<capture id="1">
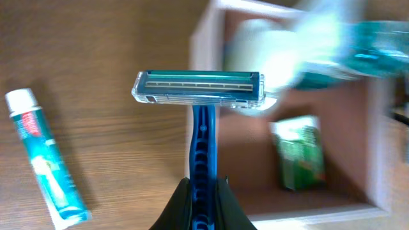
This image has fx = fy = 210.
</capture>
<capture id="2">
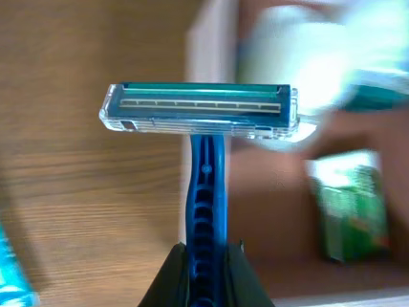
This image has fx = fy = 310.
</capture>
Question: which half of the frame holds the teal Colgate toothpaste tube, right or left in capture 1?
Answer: left

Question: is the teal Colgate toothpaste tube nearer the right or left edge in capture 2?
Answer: left

